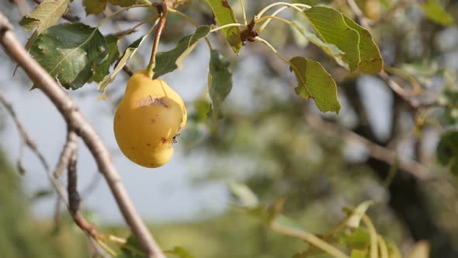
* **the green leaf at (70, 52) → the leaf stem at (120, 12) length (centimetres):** 4.9
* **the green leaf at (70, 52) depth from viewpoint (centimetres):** 61.7
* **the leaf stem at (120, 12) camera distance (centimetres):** 63.2
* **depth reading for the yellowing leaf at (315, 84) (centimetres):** 63.4
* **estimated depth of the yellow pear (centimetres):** 57.9
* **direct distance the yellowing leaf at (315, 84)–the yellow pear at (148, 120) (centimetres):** 13.4
